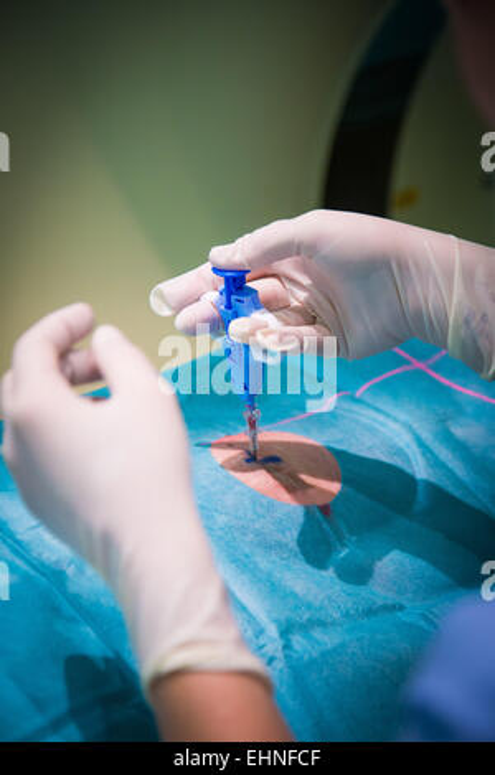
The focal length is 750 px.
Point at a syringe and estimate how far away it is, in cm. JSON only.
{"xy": [238, 352], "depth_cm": 42.2}
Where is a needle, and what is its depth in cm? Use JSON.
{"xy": [253, 429], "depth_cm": 46.7}
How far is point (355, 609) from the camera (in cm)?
38.4
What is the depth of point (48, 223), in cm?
55.4
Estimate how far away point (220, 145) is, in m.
0.625
